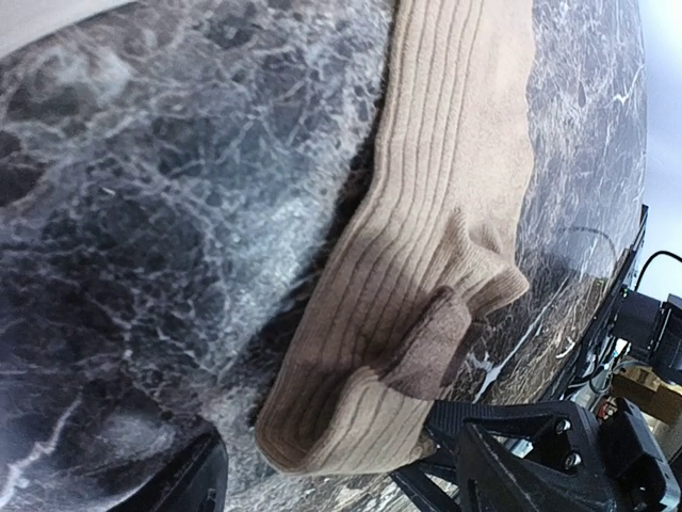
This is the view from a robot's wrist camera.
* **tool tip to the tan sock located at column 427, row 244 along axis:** 4.1 centimetres
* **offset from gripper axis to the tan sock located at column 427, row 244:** 2.7 centimetres to the right, then 4.5 centimetres up
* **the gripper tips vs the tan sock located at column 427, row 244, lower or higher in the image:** lower
